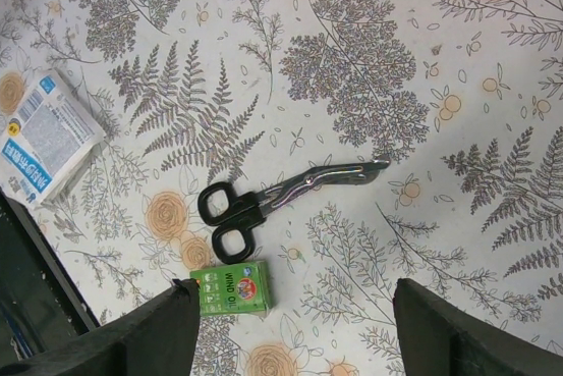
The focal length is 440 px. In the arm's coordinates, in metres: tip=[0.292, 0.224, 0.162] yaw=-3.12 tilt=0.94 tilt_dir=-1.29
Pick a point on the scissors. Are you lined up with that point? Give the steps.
Scissors: pixel (250, 206)
Going straight down, the gripper lands at: (379, 265)
Gap right in the image: about -0.093 m
Gap up in the image: about 0.044 m
Image right, in the arm's axes = (cos(yaw), sin(yaw)) = (cos(-3.12), sin(-3.12)) = (-1.000, -0.022)
Image up, in the arm's axes = (-sin(yaw), cos(yaw)) = (0.022, -1.000)
Move = gap right * image right + gap up * image up = -0.093 * (-1.000, -0.022) + 0.044 * (0.022, -1.000) = (0.094, -0.042) m
Target = tip + move = (0.292, 0.224) + (0.094, -0.042) = (0.386, 0.182) m
Length of the move = sqrt(0.094^2 + (-0.042)^2) = 0.103 m
Lined up (within 0.02 m)? 0.103 >= 0.02, so no
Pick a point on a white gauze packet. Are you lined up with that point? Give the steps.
White gauze packet: pixel (52, 135)
Going straight down, the gripper lands at: (379, 265)
Gap right in the image: about -0.274 m
Gap up in the image: about 0.111 m
Image right, in the arm's axes = (cos(yaw), sin(yaw)) = (cos(-3.12), sin(-3.12)) = (-1.000, -0.022)
Image up, in the arm's axes = (-sin(yaw), cos(yaw)) = (0.022, -1.000)
Move = gap right * image right + gap up * image up = -0.274 * (-1.000, -0.022) + 0.111 * (0.022, -1.000) = (0.276, -0.105) m
Target = tip + move = (0.292, 0.224) + (0.276, -0.105) = (0.568, 0.119) m
Length of the move = sqrt(0.276^2 + (-0.105)^2) = 0.295 m
Lined up (within 0.02 m)? 0.295 >= 0.02, so no
